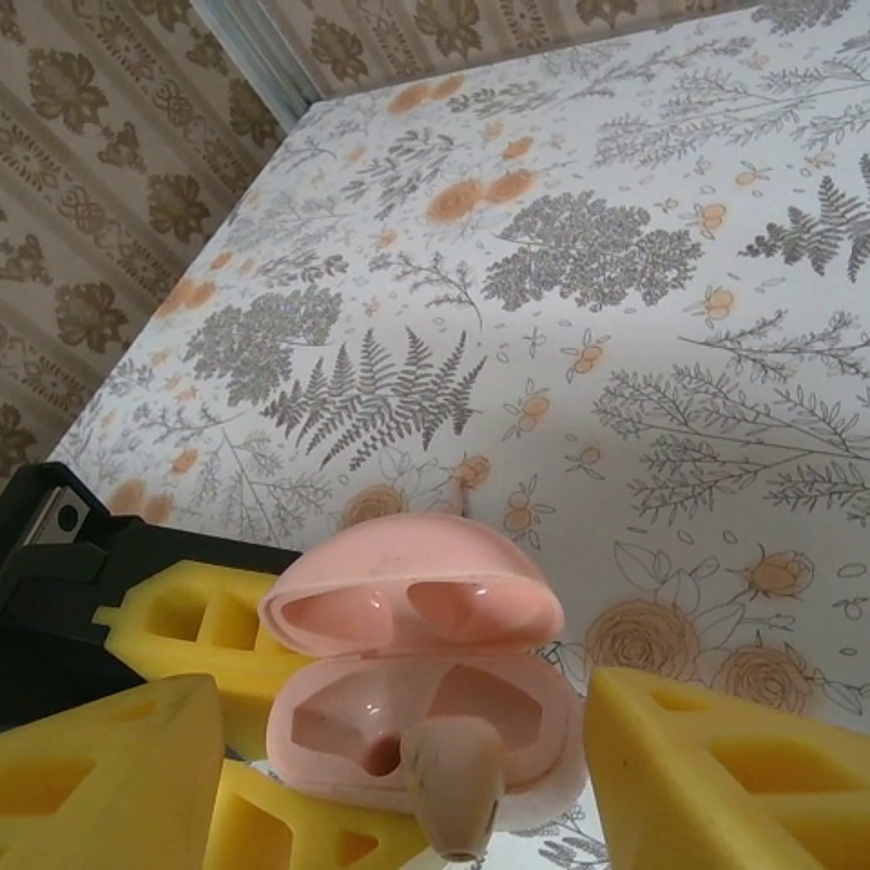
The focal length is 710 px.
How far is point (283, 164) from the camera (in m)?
0.67
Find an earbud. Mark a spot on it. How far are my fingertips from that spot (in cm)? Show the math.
Where the fingertips would meet: pixel (404, 704), depth: about 9.3 cm
Earbud: pixel (454, 771), depth: about 8.6 cm
Ahead = object depth - fingertip depth = 8.6 - 9.3 = -0.7 cm
Right of the fingertips: about 0.6 cm
Down from the fingertips: about 0.6 cm
Straight-line distance = sqrt(ahead^2 + right^2 + down^2) = sqrt((-0.7)^2 + 0.6^2 + 0.6^2) = 1.1 cm
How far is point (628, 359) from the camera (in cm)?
32.9
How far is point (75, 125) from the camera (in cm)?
62.6
